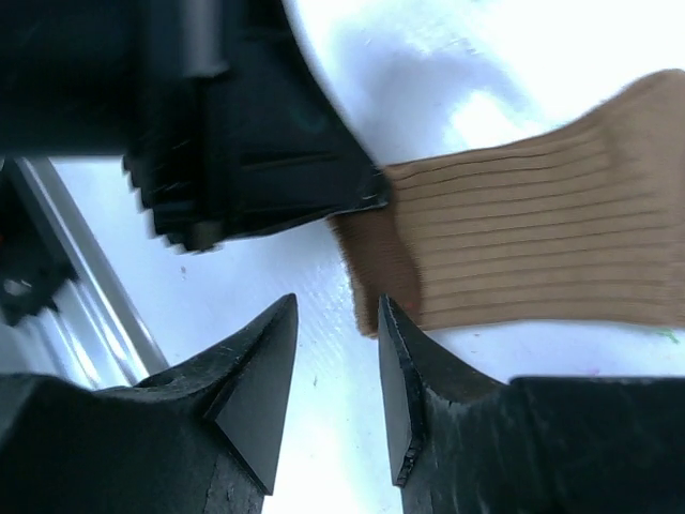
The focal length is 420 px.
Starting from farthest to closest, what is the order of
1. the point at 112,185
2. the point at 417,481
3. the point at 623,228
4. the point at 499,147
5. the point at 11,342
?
the point at 11,342 → the point at 112,185 → the point at 499,147 → the point at 623,228 → the point at 417,481

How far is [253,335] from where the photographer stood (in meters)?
0.105

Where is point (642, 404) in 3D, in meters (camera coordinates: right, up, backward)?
(0.023, -0.012, -0.032)

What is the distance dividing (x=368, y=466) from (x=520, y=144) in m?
0.167

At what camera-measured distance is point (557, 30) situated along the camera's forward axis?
177 millimetres

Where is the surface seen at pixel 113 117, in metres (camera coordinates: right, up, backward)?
(-0.058, 0.034, -0.103)

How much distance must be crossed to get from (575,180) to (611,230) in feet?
0.081

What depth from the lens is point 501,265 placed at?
0.592 ft

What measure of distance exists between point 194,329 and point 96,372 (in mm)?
85

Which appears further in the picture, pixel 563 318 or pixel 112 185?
pixel 112 185

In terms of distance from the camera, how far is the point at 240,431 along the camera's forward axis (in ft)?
0.262

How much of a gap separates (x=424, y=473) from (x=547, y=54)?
18.1 cm

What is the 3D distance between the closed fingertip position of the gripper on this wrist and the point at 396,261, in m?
0.051

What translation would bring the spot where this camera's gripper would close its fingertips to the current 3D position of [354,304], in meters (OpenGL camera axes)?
(0.007, -0.004, -0.045)

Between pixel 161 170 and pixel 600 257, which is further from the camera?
pixel 600 257

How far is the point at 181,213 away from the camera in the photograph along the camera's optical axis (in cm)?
11.1

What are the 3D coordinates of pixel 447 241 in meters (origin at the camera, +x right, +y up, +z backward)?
(0.043, 0.006, -0.188)

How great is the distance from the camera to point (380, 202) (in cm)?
18.5

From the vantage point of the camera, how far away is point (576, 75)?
0.572ft

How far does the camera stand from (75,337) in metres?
0.280

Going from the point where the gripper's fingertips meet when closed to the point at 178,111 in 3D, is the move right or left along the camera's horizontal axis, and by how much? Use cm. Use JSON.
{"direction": "left", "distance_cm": 3.7}

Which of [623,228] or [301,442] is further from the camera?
[301,442]

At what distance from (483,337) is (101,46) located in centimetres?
17.0

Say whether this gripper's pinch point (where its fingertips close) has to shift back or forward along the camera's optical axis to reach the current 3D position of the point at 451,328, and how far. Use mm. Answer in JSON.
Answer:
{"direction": "forward", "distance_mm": 41}

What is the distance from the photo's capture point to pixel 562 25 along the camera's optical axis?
0.177 metres

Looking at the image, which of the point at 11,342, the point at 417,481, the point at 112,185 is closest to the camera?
the point at 417,481
